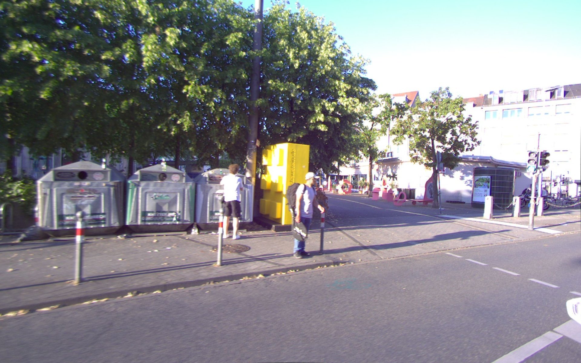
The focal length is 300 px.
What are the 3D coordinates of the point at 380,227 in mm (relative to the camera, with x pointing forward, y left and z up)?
(9647, -2844, -1365)

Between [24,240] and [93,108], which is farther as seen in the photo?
[93,108]

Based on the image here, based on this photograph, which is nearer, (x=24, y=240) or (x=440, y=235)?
(x=24, y=240)

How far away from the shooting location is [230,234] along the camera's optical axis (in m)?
7.51

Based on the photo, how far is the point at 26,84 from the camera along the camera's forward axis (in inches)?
263

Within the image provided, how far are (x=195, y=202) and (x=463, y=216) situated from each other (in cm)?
1219

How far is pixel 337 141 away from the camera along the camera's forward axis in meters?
11.6

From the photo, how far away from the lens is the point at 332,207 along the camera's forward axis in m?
14.8

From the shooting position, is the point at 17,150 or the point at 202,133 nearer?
the point at 17,150

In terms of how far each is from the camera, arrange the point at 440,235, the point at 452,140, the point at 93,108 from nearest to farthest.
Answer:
the point at 93,108, the point at 440,235, the point at 452,140

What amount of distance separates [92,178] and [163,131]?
240 centimetres

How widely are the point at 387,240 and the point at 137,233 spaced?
6.11 m

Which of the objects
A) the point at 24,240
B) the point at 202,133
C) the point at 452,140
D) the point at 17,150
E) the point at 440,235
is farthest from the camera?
the point at 452,140

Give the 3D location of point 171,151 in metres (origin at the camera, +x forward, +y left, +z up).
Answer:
(9.12, 3.71, 0.94)

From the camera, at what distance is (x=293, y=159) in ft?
28.3

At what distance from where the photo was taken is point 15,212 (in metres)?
7.01

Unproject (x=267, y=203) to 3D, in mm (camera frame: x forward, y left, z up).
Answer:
(9249, 785, -576)

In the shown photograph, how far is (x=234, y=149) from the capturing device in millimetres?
11230

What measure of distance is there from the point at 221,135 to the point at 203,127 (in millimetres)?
600

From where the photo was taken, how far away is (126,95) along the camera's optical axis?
7346mm

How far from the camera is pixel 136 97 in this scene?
7.34m

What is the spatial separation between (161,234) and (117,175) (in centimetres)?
163

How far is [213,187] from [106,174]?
2.35 meters
